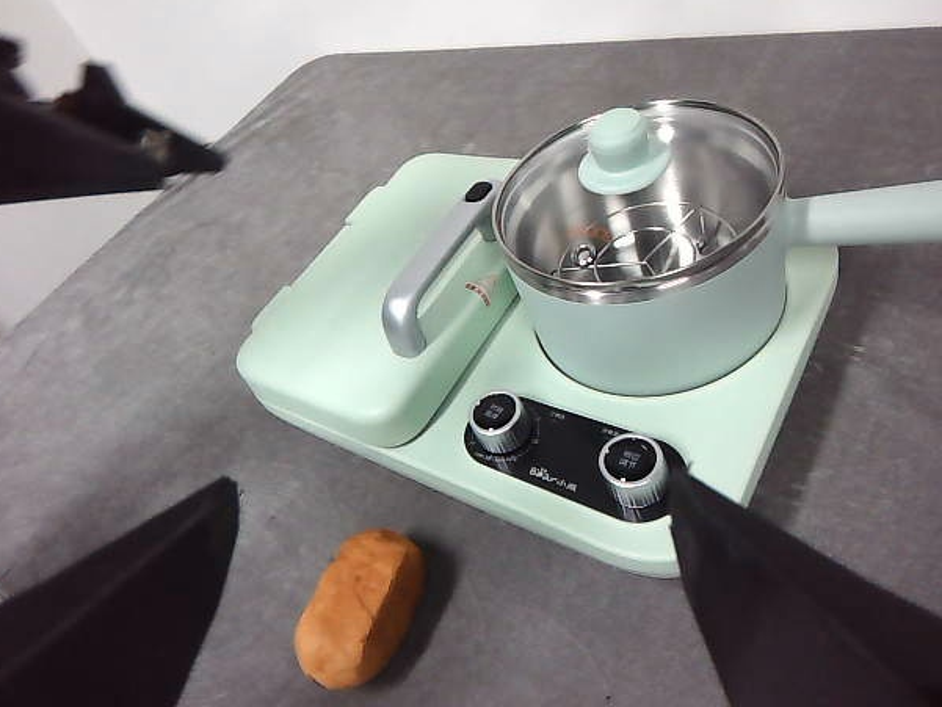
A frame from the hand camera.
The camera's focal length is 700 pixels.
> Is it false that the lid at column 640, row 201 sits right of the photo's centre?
no
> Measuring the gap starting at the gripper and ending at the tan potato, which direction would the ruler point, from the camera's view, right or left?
left
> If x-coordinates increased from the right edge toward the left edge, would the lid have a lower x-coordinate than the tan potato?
yes
